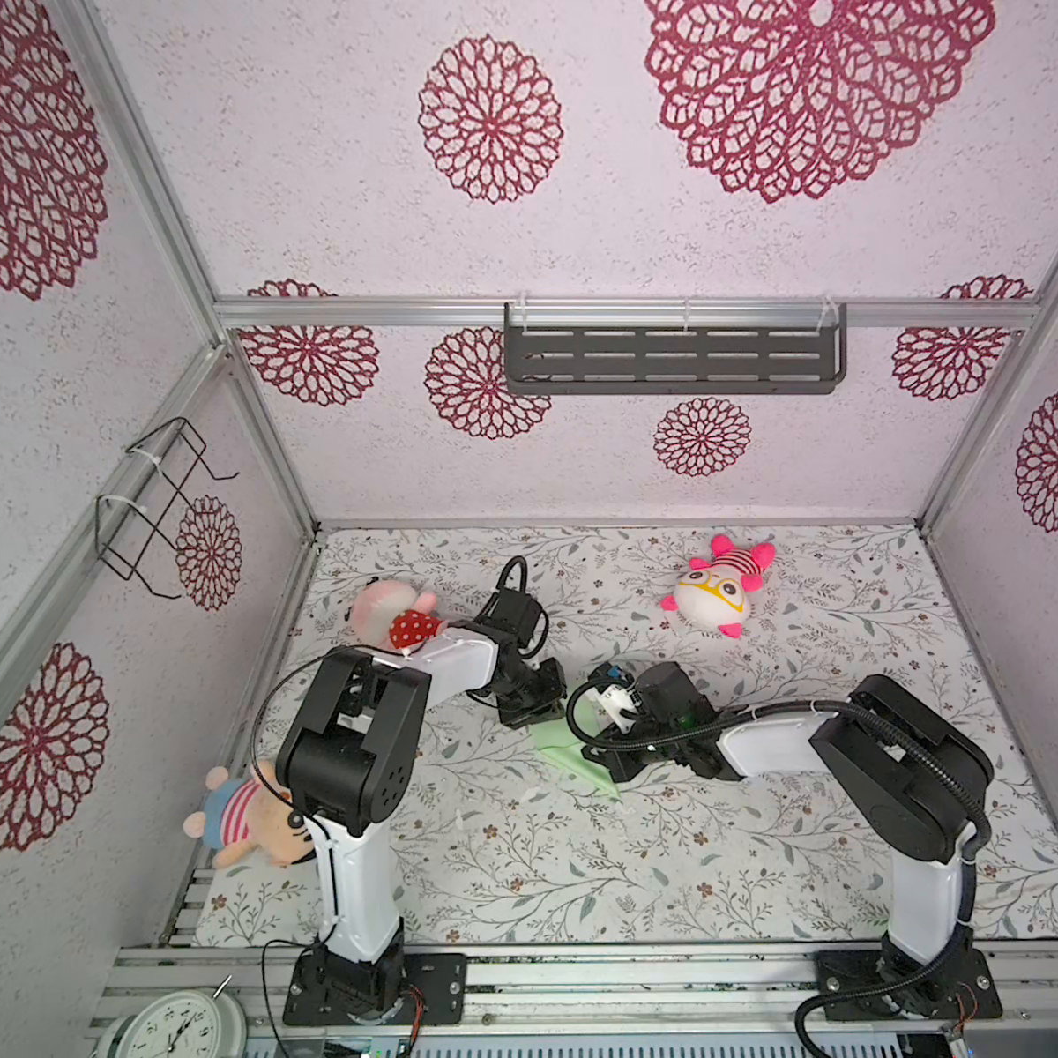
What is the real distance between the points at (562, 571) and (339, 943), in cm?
68.4
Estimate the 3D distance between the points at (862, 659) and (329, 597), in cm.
89.8
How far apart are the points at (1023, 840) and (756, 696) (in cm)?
38.7
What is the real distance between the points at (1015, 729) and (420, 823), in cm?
90.9
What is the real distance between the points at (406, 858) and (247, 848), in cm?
19.1
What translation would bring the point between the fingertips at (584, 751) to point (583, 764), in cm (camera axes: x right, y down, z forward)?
-0.2, 1.5, -1.6
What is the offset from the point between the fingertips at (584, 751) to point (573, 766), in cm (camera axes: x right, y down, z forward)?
-1.6, 1.7, -1.8
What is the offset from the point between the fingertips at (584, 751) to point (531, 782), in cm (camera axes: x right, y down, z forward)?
-7.5, 3.8, -1.9
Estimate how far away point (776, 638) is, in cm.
107.9
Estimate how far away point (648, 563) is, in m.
1.180
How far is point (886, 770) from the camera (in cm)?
51.5
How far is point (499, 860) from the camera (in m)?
0.851
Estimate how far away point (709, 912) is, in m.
0.812
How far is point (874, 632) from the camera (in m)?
1.084
